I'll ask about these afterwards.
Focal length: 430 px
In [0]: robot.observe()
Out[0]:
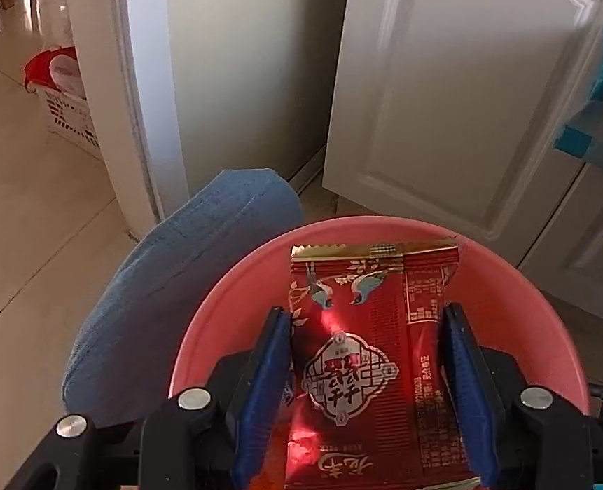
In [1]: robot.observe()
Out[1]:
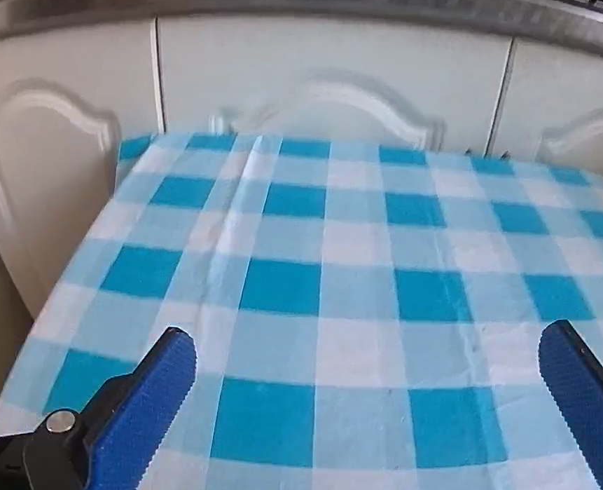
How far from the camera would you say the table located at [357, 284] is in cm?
Close to 32.5 cm.
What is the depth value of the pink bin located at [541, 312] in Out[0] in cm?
Approximately 21.4 cm.
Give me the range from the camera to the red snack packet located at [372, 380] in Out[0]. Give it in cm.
Maybe 11.3 cm.
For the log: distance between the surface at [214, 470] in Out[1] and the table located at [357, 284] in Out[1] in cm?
It's about 17.5 cm.
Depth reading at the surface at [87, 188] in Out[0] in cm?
Its depth is about 94.6 cm.
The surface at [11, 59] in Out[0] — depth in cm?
It's about 137.4 cm away.
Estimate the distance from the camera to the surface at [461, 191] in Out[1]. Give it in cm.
Roughly 43.1 cm from the viewpoint.
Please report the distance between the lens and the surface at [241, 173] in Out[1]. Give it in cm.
About 43.8 cm from the camera.
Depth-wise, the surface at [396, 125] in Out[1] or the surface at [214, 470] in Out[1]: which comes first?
The surface at [214, 470] in Out[1] is nearer the lens.
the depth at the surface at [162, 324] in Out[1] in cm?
Maybe 28.6 cm.
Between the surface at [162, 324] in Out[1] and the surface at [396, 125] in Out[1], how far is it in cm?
Approximately 35.5 cm.
